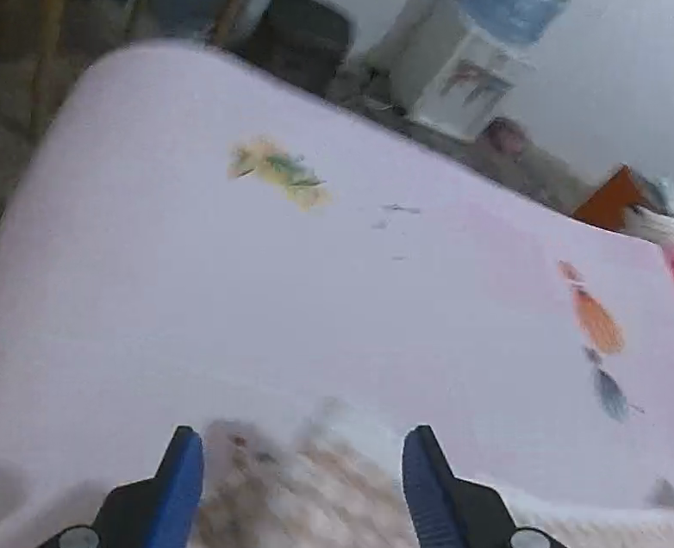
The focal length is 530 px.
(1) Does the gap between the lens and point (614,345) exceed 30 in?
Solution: No.
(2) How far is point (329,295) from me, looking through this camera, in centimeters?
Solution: Approx. 27.6 cm.
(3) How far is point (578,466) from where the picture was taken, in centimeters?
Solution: Approx. 29.3 cm.
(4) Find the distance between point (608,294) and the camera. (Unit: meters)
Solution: Approx. 0.444 m.
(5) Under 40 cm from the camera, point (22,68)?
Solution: No.
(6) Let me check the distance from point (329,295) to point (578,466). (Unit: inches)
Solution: Approx. 7.5 in.
